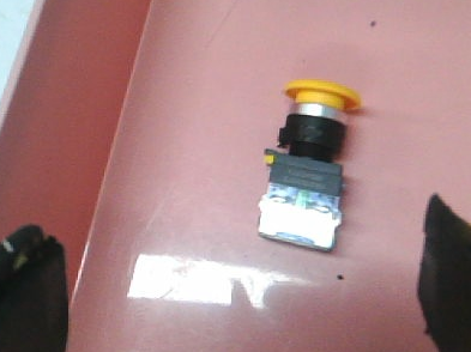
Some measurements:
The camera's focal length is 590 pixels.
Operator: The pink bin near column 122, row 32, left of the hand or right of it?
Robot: left
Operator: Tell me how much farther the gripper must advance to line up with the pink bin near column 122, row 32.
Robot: about 20.4 cm
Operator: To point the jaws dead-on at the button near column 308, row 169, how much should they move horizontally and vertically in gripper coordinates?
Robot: right by 3.3 cm; down by 5.3 cm
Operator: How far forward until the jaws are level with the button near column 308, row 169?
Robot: about 14.5 cm
